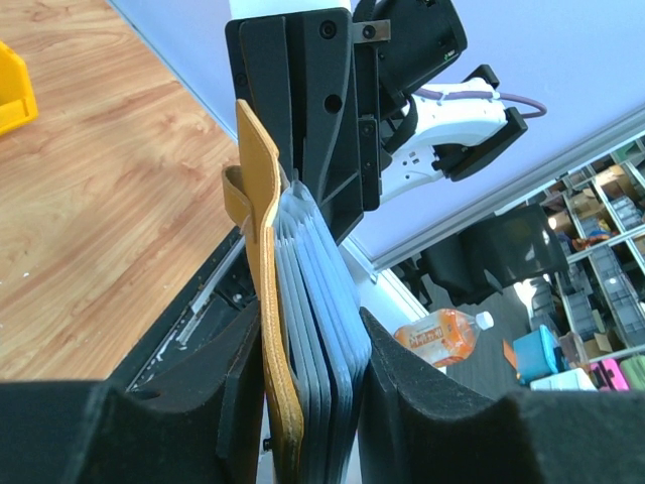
- Give me the difference in range between pixel column 463, row 32 and the point seen at column 317, row 272, the first being farther. (in inches) Round it.
- 6 inches behind.
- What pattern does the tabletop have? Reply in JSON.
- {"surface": "tabletop", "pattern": "wood grain"}
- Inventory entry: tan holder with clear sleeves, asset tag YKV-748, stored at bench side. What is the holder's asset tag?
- The holder's asset tag is YKV-748.
- please estimate depth for pixel column 2, row 322
(in inches) Round it.
- Around 16 inches.
- what's the real distance pixel column 2, row 322 to the point seen at column 317, row 272
(in inches) Round it.
- 17 inches
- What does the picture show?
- Black gripper jaws hold a tan holder with clear plastic sleeves beside a wood-grain table, with another robot arm, a bottle of orange drink and cluttered shelves beyond.
- How do pixel column 640, row 398 and pixel column 639, row 170 compare, which is closer to the camera?
- Should be pixel column 640, row 398.
